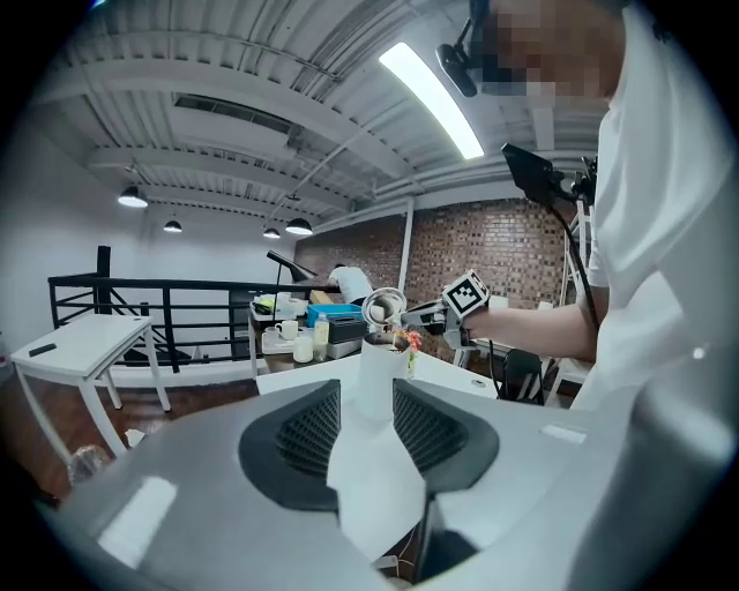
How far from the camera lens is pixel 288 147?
177.2 centimetres

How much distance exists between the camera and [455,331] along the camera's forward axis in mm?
344

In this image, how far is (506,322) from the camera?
0.304 metres

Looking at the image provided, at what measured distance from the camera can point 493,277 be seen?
1846 millimetres

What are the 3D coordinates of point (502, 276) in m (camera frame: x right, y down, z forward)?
(1.588, -0.213, 1.766)

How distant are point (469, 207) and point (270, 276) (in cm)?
581.5

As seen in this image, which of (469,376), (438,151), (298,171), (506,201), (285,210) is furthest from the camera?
(285,210)

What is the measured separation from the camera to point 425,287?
8.338 feet

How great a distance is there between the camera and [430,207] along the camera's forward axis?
96.66 inches

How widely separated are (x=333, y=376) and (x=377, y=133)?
2.648m

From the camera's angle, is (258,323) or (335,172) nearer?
(258,323)

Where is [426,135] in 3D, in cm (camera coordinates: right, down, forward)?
(72.1, -198.3, 166.6)

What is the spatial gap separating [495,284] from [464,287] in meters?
2.029

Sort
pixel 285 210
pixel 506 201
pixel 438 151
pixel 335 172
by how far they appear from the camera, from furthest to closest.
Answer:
pixel 285 210 → pixel 335 172 → pixel 438 151 → pixel 506 201

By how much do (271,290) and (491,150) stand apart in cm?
308.2

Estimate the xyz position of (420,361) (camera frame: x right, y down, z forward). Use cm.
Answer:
(26.1, 33.9, 82.2)

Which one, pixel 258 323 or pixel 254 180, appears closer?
pixel 258 323

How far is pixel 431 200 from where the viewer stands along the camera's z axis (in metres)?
2.434

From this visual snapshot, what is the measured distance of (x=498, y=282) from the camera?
1.807m

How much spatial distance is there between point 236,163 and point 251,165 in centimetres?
27.3

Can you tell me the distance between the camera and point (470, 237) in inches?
80.42

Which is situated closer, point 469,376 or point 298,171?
point 469,376

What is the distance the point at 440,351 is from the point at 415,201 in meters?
2.395
